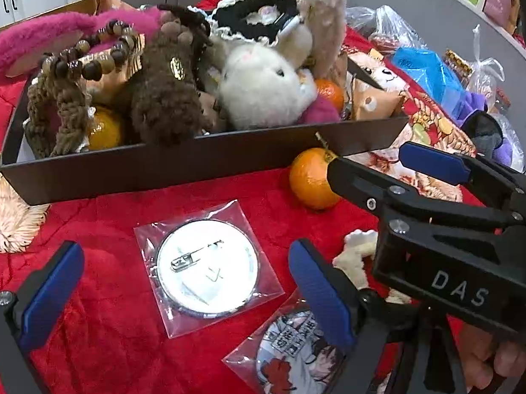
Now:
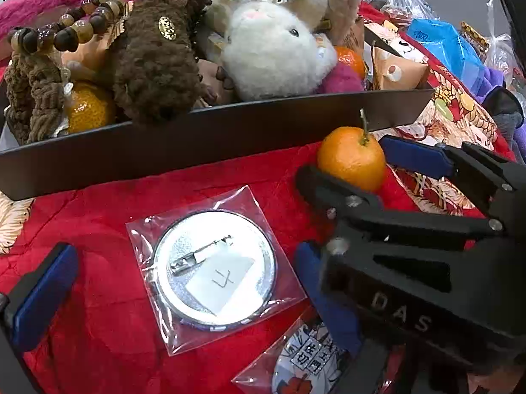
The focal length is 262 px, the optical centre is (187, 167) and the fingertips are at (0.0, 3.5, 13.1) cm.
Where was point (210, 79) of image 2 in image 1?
[208, 110]
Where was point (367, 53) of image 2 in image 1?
[348, 83]
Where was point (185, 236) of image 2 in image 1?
[183, 239]
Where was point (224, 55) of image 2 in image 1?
[220, 89]
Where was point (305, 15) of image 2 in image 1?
[291, 55]
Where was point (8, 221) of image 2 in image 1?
[25, 223]
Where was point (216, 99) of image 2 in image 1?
[212, 126]
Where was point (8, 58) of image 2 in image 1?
[27, 76]
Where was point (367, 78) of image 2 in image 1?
[347, 107]
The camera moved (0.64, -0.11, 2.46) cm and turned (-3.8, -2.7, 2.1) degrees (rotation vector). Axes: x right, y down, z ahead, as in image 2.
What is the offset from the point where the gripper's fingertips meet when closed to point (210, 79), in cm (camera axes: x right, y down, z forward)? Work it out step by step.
In image 1: (208, 110)
Lens distortion: too large to triangulate
Estimated depth ≈ 12.0 cm
Right of the camera ≈ 1.1 cm
Down from the camera ≈ -4.2 cm
From the fingertips = (right, down, depth) - fingertips = (1.1, -4.2, 12.0) - (0.0, 3.5, 13.1) = (1.1, -7.7, -1.1) cm
Between the fingers? no
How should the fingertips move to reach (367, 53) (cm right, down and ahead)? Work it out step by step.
In image 1: (348, 83)
Lens distortion: too large to triangulate
Estimated depth ≈ 19.3 cm
Right of the camera ≈ 17.5 cm
Down from the camera ≈ -11.1 cm
From the fingertips = (right, down, depth) - fingertips = (17.5, -11.1, 19.3) - (0.0, 3.5, 13.1) = (17.5, -14.6, 6.2) cm
Between the fingers? no
